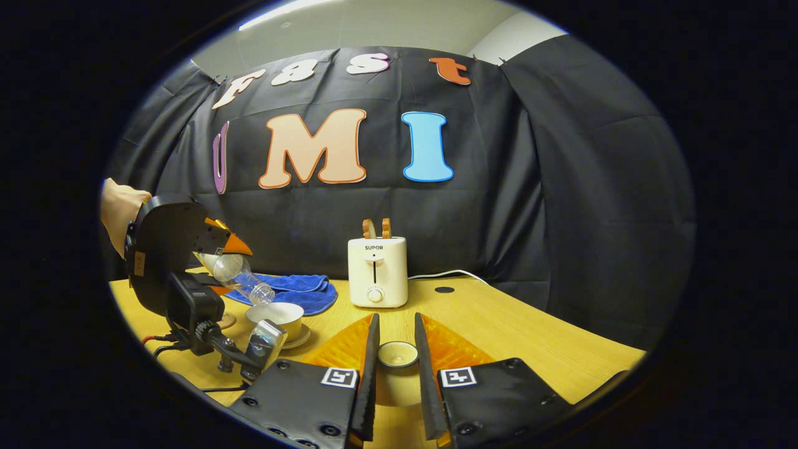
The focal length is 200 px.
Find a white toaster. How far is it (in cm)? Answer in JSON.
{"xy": [378, 254], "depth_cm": 40.4}
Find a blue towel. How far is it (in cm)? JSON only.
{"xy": [308, 292], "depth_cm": 45.4}
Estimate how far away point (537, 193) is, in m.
0.59
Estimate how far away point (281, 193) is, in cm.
59.6
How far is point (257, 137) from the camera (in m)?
0.56
